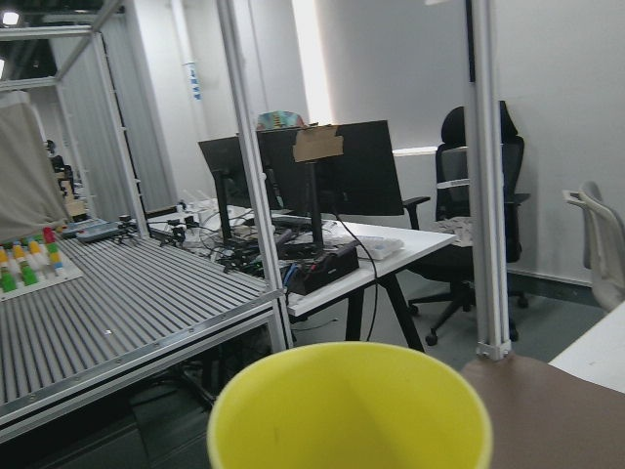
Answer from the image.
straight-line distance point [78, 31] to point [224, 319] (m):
1.426
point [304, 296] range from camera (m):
1.251
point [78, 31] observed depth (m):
1.775
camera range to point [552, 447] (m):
0.470
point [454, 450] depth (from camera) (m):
0.131
